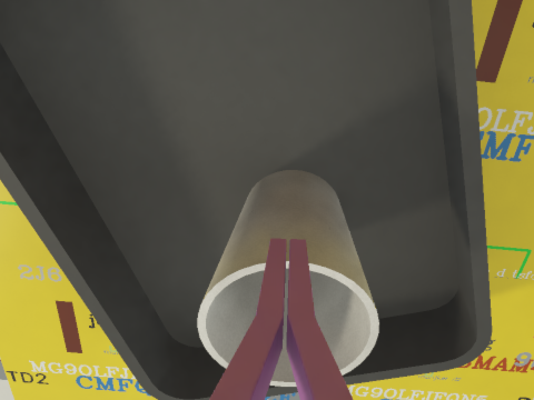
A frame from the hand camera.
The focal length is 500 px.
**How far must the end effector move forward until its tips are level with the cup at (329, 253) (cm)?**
Ignoring sideways offset, the cup at (329, 253) is ahead of the fingertips along the gripper's pointing direction by 2.8 centimeters.

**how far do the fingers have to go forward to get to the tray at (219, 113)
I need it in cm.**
Measured along the approach axis, the fingertips are short of the tray at (219, 113) by 9.5 centimeters.

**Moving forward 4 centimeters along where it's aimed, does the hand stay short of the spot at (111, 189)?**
Yes

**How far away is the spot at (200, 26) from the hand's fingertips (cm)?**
The separation between the fingertips and the spot at (200, 26) measures 10.9 centimeters.

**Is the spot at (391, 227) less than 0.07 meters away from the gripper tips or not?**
No

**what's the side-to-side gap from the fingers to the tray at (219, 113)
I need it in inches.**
The left-right offset of the tray at (219, 113) with respect to the end effector is 1.3 inches to the left.

